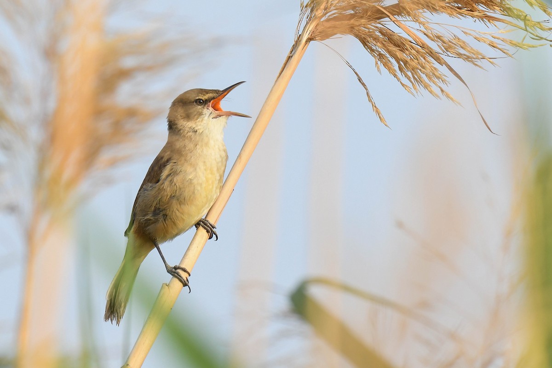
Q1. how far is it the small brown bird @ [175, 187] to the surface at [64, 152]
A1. roughly 10.7 cm

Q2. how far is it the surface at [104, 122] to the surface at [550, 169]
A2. roughly 27.1 cm

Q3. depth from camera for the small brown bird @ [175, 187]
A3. roughly 49.4 cm

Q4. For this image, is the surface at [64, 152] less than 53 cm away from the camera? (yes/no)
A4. yes

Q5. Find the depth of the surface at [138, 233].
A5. roughly 51.8 cm

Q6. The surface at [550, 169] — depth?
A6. roughly 25.8 cm

